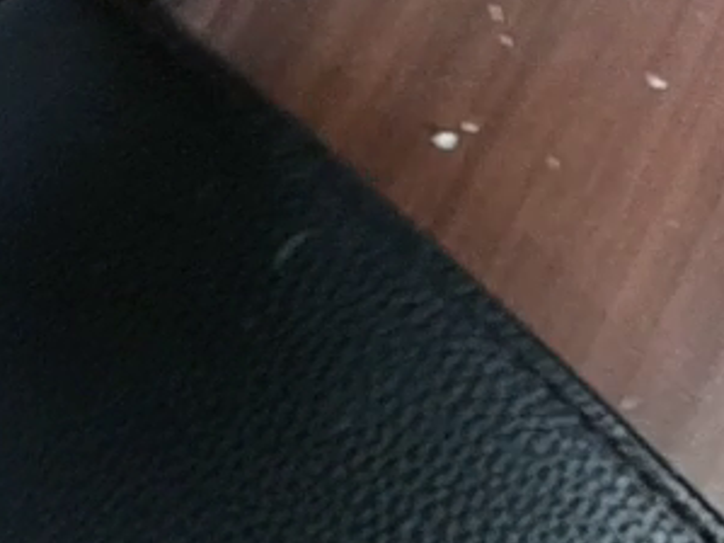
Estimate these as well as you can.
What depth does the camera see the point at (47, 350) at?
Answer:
4.4 in.
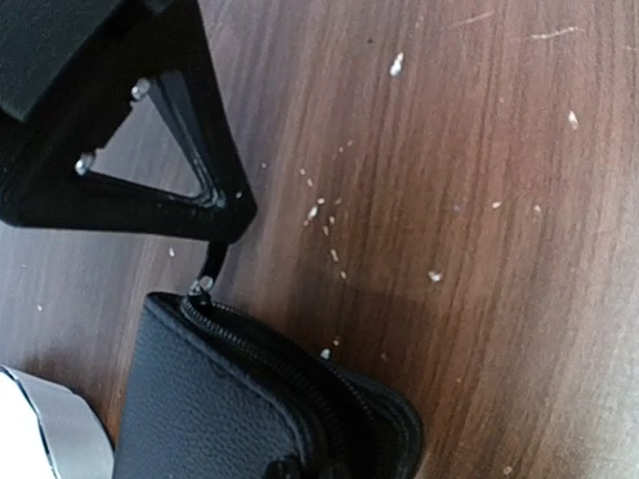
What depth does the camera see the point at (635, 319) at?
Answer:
3.7 in.
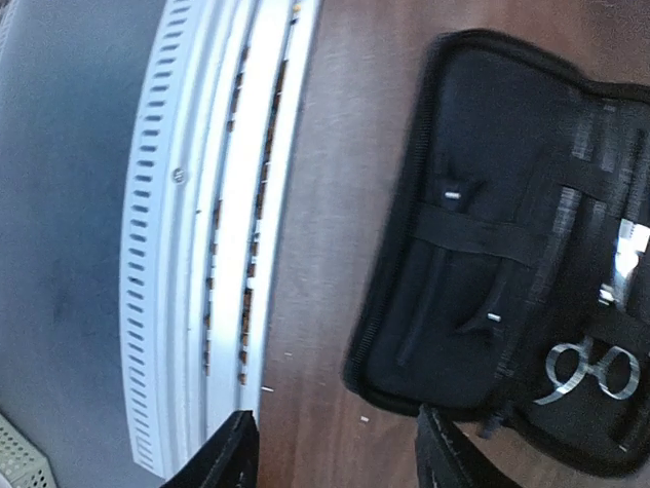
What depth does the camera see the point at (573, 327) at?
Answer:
6.2 in.
